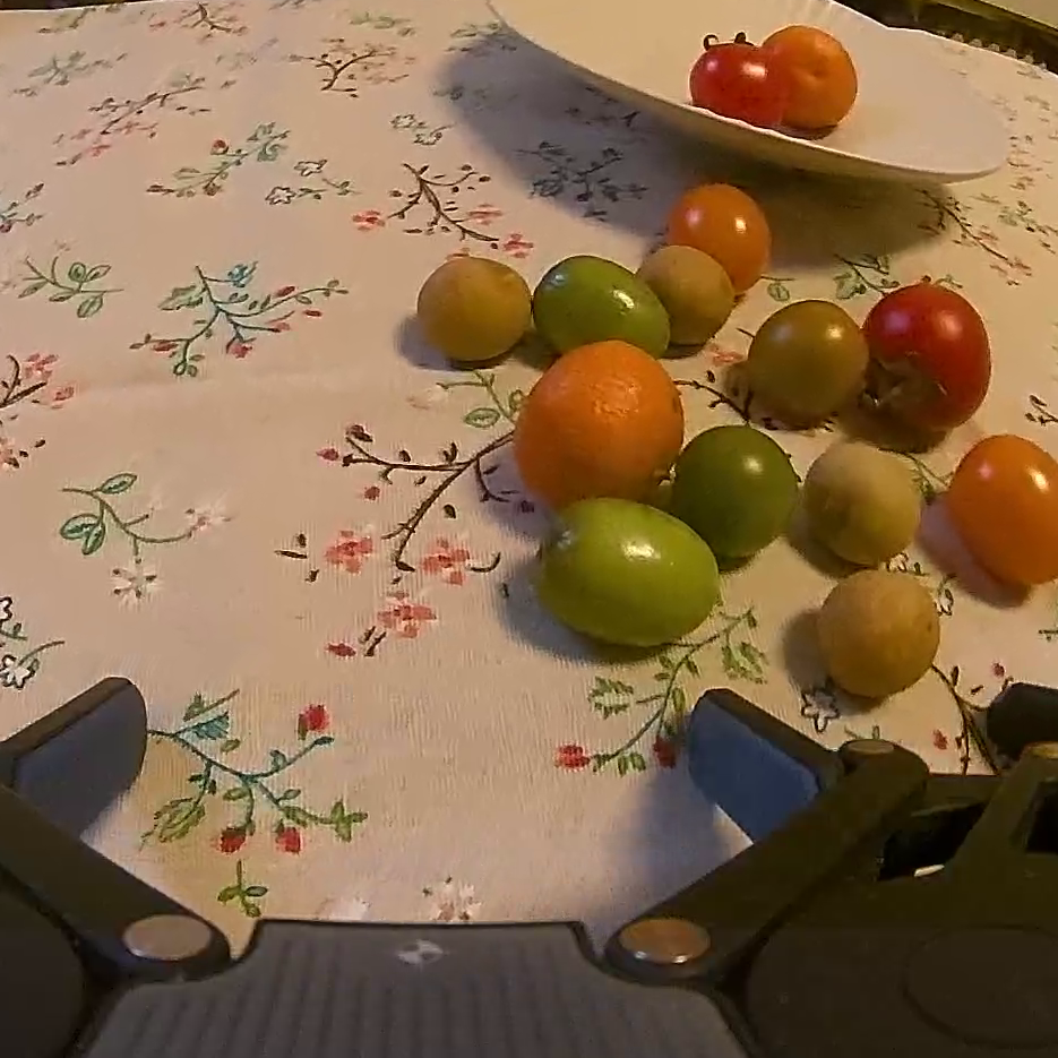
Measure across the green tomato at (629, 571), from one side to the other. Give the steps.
Physical span ≈ 2.6 cm
Edge pixels: (605, 640), (653, 508)
Span in the image = sqrt((653 - 605)^2 + (640 - 508)^2) = 140 px
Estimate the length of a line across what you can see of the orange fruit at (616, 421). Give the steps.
Physical span ≈ 3.4 cm
Edge pixels: (515, 432), (682, 414)
Span in the image = sqrt((682 - 515)^2 + (432 - 414)^2) = 168 px
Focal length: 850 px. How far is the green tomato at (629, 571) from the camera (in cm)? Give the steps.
Depth = focal length * physical span / span in the image = 850 * 2.6 / 140 = 15.8 cm
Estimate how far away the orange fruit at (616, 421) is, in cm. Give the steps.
Depth = focal length * physical span / span in the image = 850 * 3.4 / 168 = 17.2 cm
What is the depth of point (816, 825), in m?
0.075
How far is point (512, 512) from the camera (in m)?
0.179
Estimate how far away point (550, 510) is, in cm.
18.0
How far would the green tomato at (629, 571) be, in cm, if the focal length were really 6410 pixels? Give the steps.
Depth = focal length * physical span / span in the image = 6410 * 2.6 / 140 = 119.0 cm
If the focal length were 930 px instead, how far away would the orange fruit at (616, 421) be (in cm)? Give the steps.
Depth = focal length * physical span / span in the image = 930 * 3.4 / 168 = 18.8 cm
